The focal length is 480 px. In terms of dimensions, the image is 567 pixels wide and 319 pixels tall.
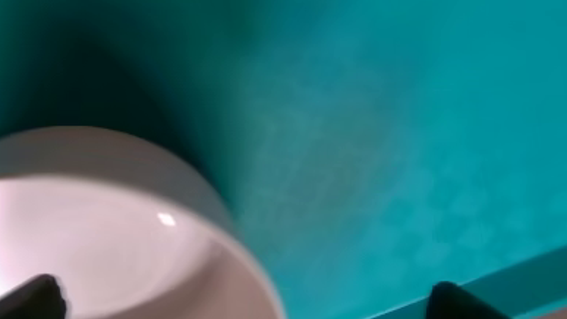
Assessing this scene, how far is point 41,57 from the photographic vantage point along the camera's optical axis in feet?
0.403

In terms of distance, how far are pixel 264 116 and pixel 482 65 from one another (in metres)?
0.069

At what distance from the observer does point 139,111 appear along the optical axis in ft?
0.447

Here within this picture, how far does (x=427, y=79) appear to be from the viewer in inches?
5.84

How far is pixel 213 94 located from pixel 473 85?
0.267ft

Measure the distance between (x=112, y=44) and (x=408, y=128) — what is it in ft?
0.310

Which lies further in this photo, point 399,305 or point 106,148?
point 399,305

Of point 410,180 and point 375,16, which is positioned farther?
point 410,180

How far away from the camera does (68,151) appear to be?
0.385 feet

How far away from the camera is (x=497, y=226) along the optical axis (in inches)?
7.38

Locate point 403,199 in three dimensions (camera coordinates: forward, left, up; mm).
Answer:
(172, -42, -14)

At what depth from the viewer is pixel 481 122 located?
16.0 centimetres

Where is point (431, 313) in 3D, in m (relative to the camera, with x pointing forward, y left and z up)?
(0.098, -0.029, -0.030)

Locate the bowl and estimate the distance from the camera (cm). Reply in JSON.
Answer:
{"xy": [41, 240], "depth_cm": 15.2}

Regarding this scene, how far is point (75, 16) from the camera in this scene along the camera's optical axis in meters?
0.119

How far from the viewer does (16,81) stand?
0.125m

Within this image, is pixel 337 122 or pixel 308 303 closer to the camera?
pixel 337 122

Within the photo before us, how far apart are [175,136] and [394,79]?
0.069 meters
